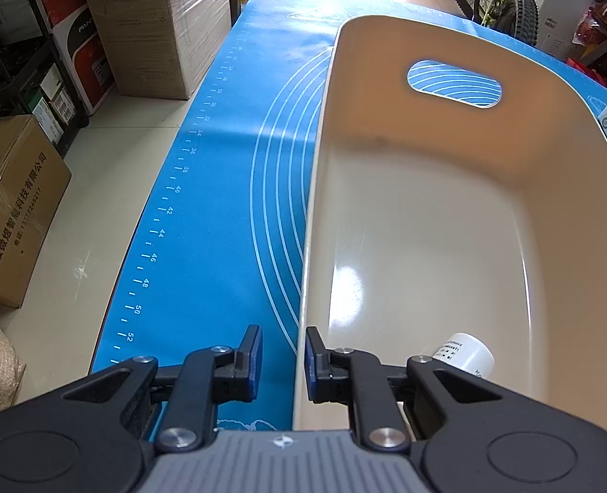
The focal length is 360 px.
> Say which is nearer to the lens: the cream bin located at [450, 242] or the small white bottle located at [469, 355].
The small white bottle.
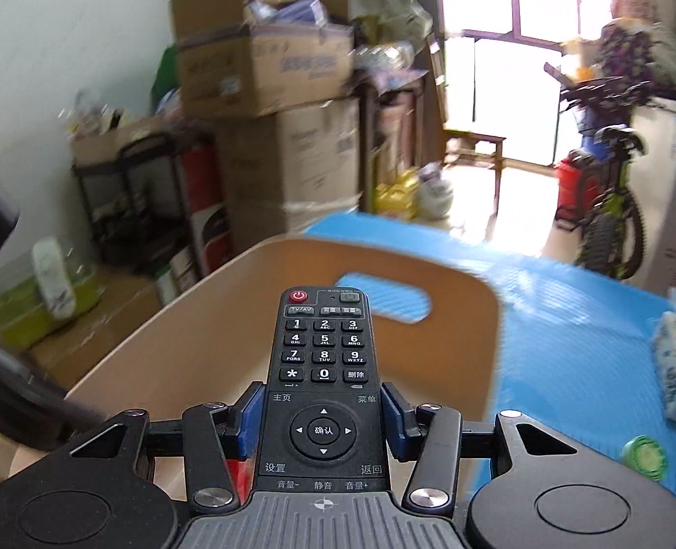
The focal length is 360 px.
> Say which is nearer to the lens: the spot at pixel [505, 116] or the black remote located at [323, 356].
The black remote located at [323, 356].
